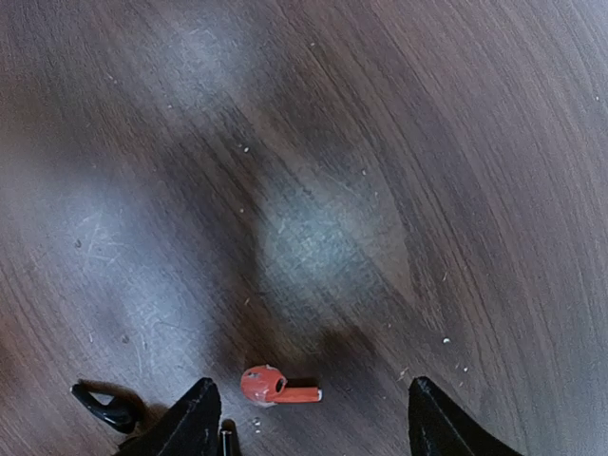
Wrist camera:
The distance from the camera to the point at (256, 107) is 0.12 m.
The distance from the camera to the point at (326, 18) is 0.12 m.
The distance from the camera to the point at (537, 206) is 0.14 m.
